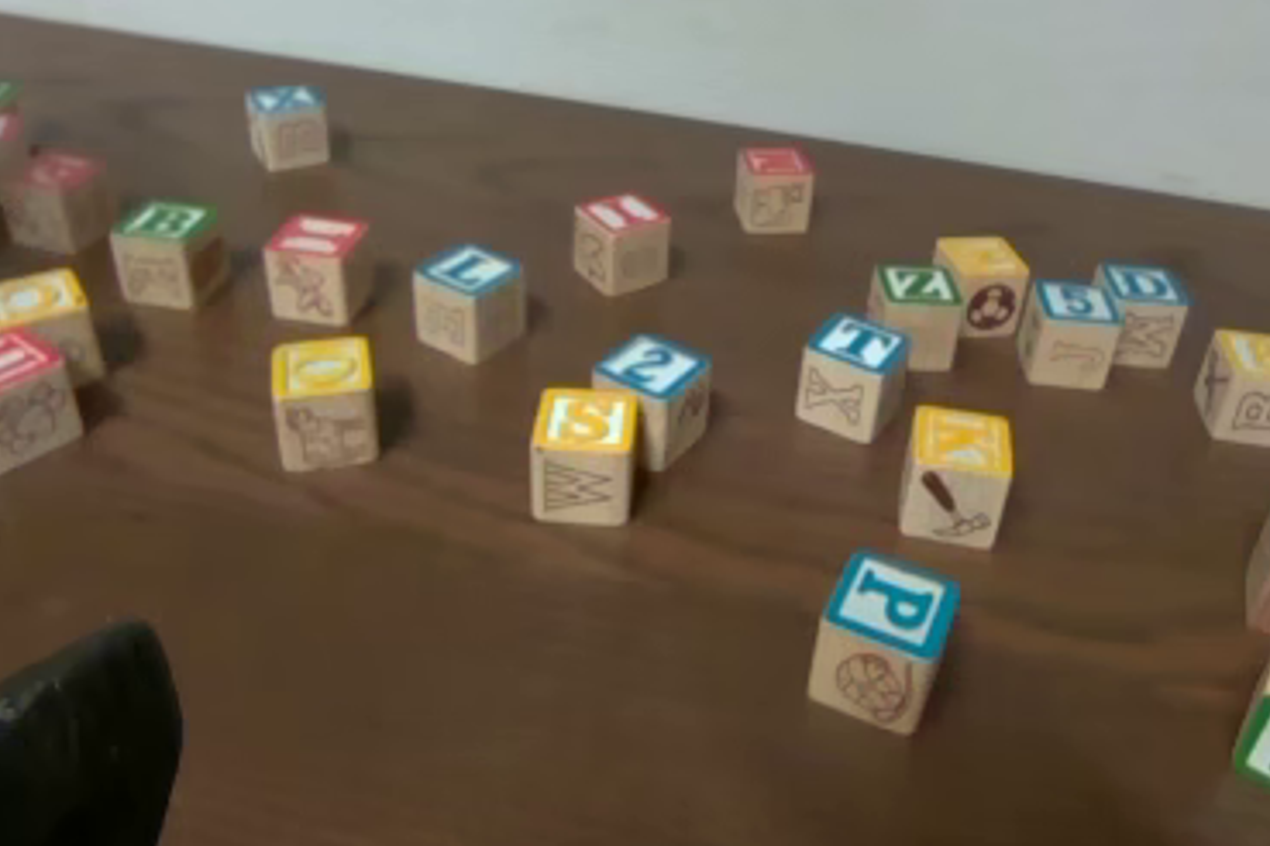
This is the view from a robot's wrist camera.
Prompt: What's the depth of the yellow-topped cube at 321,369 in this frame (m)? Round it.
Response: about 0.35 metres

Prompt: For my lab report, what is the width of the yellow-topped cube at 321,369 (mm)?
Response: about 29 millimetres

